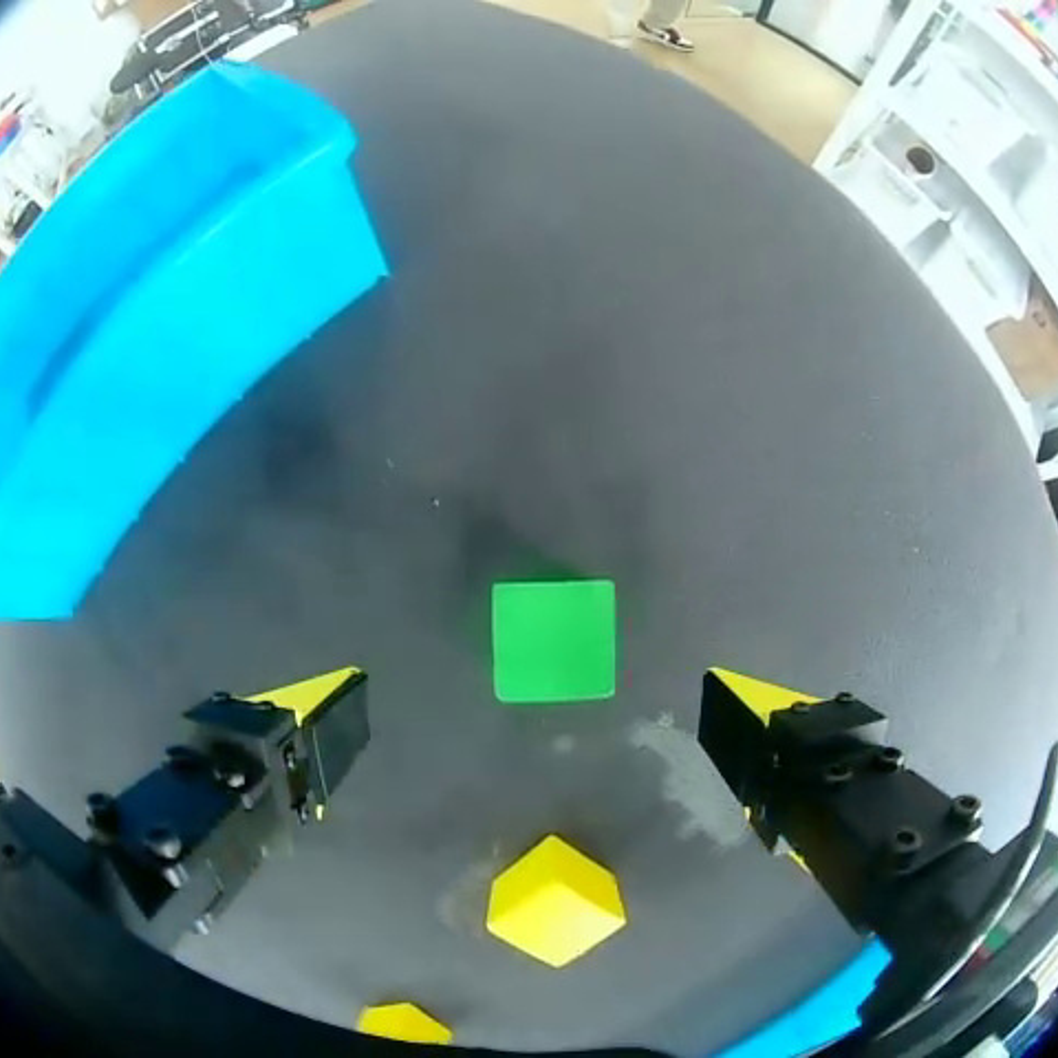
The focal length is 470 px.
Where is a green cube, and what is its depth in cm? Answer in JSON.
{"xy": [554, 640], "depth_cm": 10.7}
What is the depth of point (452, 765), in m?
0.127
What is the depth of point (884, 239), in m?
0.165
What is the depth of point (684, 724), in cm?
13.2
